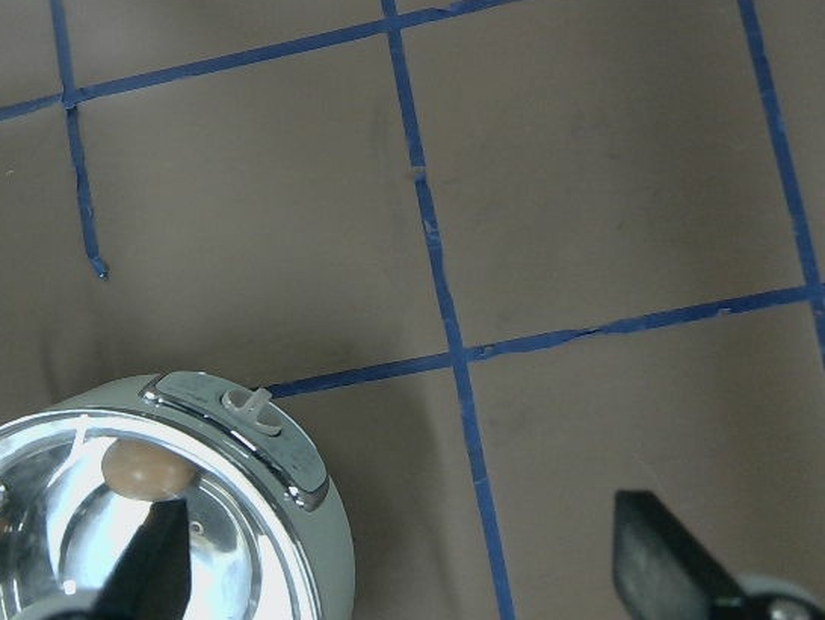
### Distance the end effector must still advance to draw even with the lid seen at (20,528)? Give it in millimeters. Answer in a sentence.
Projected onto the approach axis, the distance from the fingertips to the lid seen at (20,528) comes to 267 millimeters.

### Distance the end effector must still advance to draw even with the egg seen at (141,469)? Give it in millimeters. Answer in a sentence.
Projected onto the approach axis, the distance from the fingertips to the egg seen at (141,469) comes to 255 millimeters.

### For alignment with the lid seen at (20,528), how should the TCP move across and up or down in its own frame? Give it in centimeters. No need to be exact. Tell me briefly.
It's 22 centimeters to the left and 14 centimeters down.

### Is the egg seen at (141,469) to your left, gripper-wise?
yes

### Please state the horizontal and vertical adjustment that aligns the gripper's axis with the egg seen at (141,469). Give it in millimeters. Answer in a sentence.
The gripper should go 136 millimeters to the left and 94 millimeters down.

